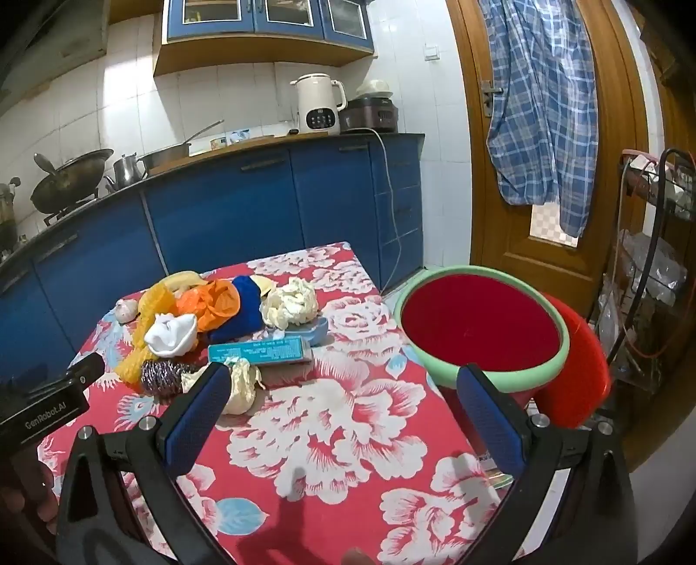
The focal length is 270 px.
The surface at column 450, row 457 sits 0.150 metres from the camera.
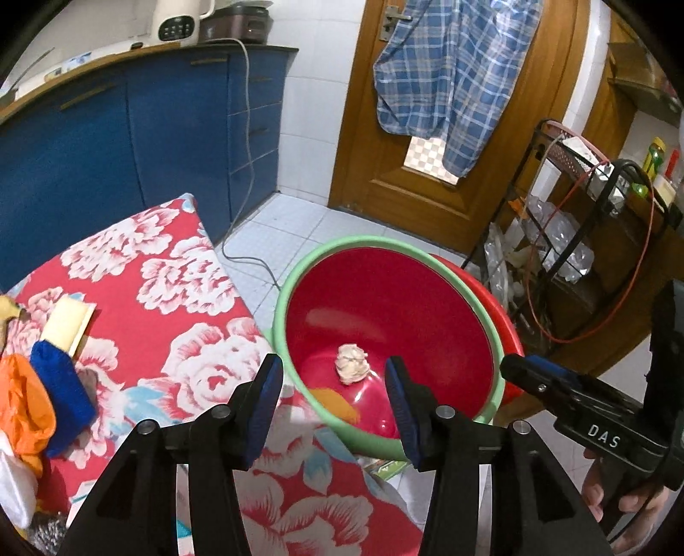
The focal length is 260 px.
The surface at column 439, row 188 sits 1.045 metres from the camera.
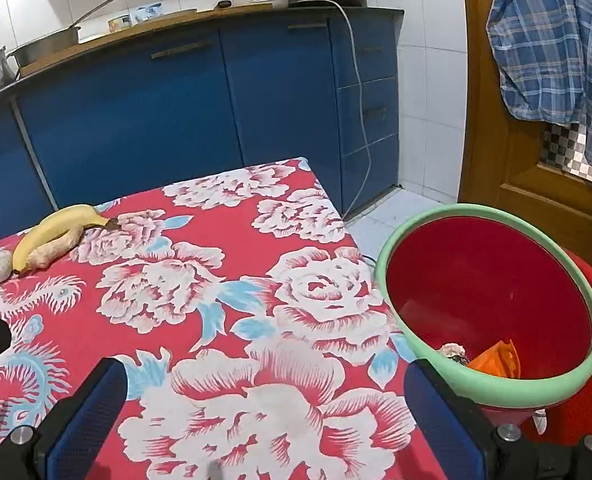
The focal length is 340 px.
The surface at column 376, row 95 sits 1.158 metres from the camera.
